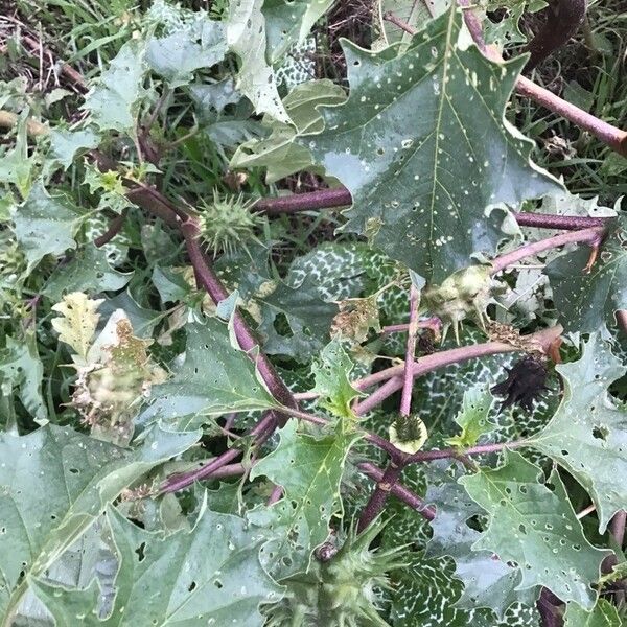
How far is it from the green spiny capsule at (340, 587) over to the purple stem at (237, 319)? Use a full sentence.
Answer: Taking depth into account, the green spiny capsule at (340, 587) and the purple stem at (237, 319) are 16.4 cm apart.
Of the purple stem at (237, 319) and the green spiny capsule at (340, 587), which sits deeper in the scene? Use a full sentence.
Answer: Comparing the green spiny capsule at (340, 587) and the purple stem at (237, 319), the more distant object is the purple stem.
